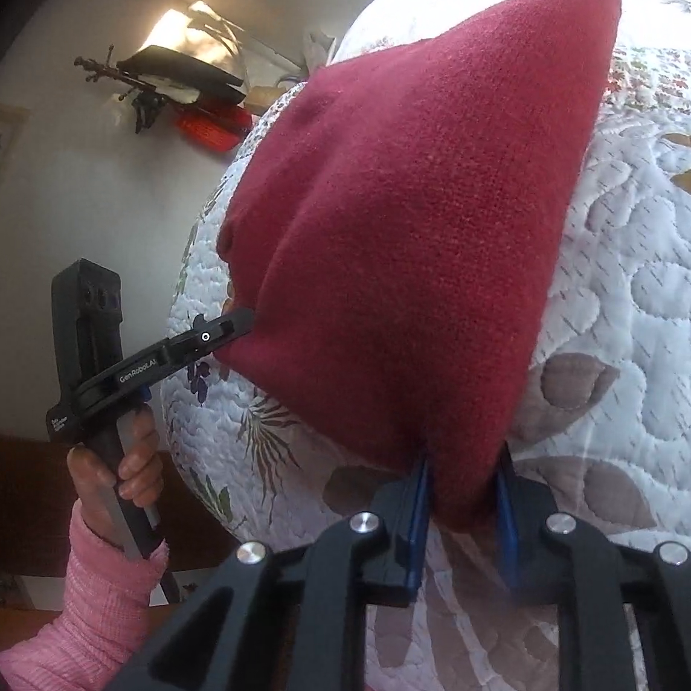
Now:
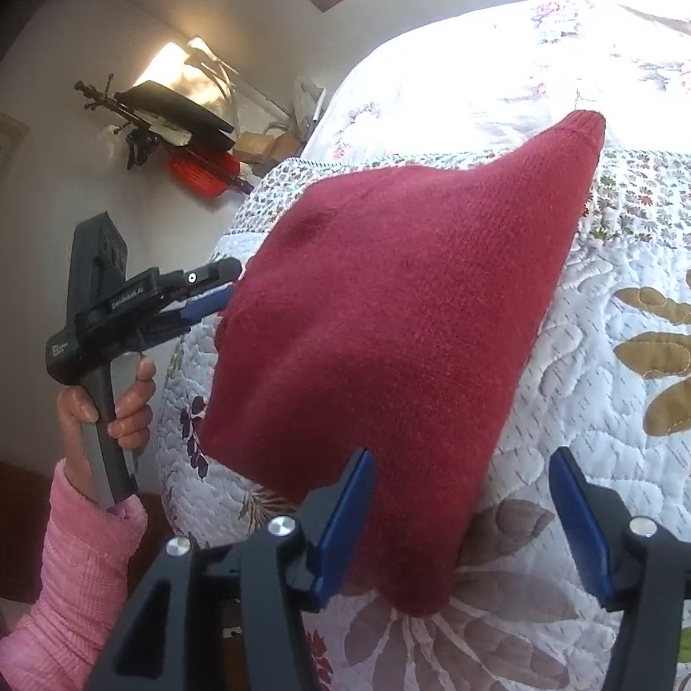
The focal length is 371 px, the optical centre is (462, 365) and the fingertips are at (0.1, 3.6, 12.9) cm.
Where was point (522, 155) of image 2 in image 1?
out of view
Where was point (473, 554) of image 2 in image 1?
[509, 436]
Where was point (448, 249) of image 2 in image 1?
[464, 68]
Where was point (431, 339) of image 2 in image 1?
[450, 158]
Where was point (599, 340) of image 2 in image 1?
[652, 171]
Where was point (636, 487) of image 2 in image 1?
out of view
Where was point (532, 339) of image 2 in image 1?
[575, 168]
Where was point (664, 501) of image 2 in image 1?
out of view
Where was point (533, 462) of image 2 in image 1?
[585, 305]
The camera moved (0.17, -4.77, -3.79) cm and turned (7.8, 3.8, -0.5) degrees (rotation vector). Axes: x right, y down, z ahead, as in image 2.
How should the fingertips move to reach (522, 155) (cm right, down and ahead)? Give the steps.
Match in image 1: out of view, so can't triangulate
Depth ~ 18.3 cm
Right of the camera ~ 3.4 cm
Down from the camera ~ -11.8 cm
Offset = (right, down, depth) - fingertips = (3.4, -11.8, 18.3) - (0.1, 3.6, 12.9) = (3.3, -15.4, 5.4) cm
Between the fingers? no
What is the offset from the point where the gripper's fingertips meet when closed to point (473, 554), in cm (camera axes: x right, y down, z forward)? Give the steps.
Match in image 1: (509, 436)
Lens distortion: too large to triangulate
Depth ~ 15.5 cm
Right of the camera ~ 0.5 cm
Down from the camera ~ 8.7 cm
Offset = (right, down, depth) - fingertips = (0.5, 8.7, 15.5) - (0.1, 3.6, 12.9) = (0.4, 5.1, 2.6) cm
Between the fingers? no
